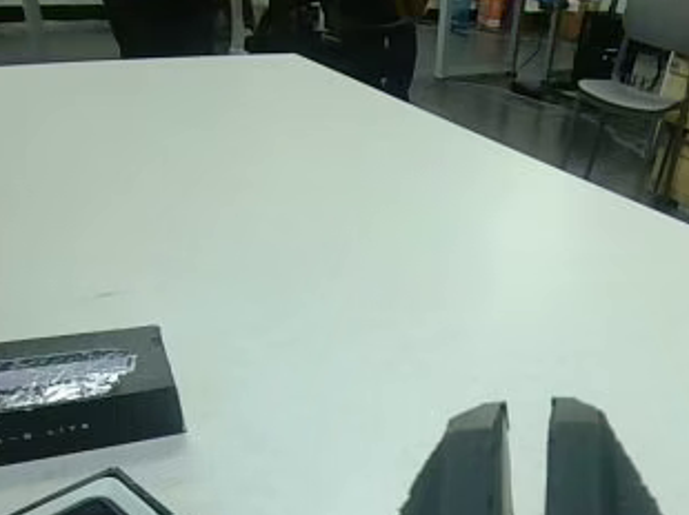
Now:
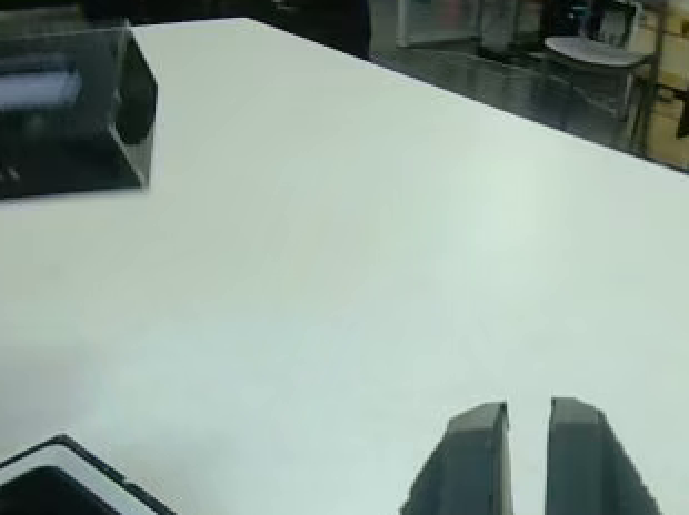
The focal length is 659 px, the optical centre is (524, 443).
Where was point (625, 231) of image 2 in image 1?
[650, 288]
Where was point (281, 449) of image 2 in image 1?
[314, 490]
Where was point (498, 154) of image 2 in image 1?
[532, 203]
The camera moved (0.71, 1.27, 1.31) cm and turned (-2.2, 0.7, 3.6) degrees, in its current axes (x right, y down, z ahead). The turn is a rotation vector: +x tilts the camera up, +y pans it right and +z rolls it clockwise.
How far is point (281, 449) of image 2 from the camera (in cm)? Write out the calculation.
Match in image 1: (314, 490)
Lens distortion: small
Corrected for the turn = (314, 490) rotated by (2.2, -0.7, -3.6) degrees = (308, 478)
Parallax in y = 478 - 449 = 29 px
Pixels from centre = 478 - 443 = 35 px
Depth = (focal length * move down - pixels from centre * move ahead) / parallax = (659 * 1.27 - 35 * 1.31) / 29 = (836.93 - 45.85) / 29 = 791.08 / 29 = 27.3 cm
